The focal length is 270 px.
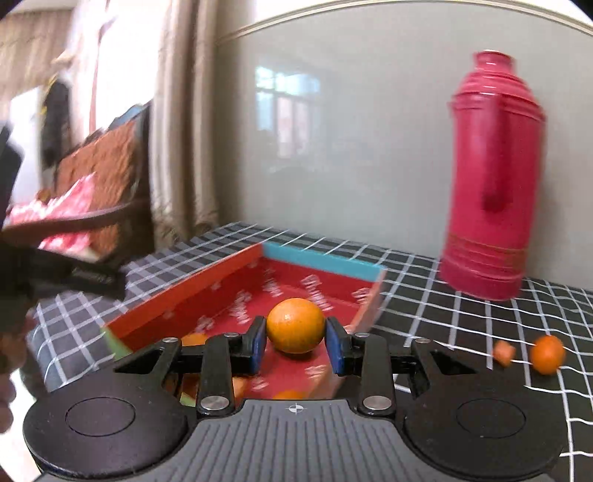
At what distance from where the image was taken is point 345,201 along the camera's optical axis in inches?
21.74

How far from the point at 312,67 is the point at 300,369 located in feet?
1.88

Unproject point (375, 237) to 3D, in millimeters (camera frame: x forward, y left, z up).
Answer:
(538, -160, 39)

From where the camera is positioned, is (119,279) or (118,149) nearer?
(119,279)

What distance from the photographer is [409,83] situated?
1.344 ft

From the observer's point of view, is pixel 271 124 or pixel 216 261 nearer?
pixel 216 261

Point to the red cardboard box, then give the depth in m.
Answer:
[193,292], 0.269 m

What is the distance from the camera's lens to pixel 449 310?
305 mm

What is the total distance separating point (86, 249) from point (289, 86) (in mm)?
874

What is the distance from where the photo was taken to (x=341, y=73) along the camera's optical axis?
47.1cm

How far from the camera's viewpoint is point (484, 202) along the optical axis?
0.924ft

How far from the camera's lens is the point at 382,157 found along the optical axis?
48.5 centimetres

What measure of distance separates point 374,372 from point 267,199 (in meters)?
0.61

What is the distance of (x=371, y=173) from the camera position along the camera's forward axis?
0.51 m

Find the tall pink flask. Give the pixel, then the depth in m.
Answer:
(489, 177), 0.259 m

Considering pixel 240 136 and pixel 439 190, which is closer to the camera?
pixel 439 190

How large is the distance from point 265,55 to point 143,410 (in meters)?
0.72

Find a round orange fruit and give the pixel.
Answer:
[295, 325]

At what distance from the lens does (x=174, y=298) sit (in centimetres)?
24.8

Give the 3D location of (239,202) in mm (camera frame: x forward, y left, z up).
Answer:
(708, 145, 141)
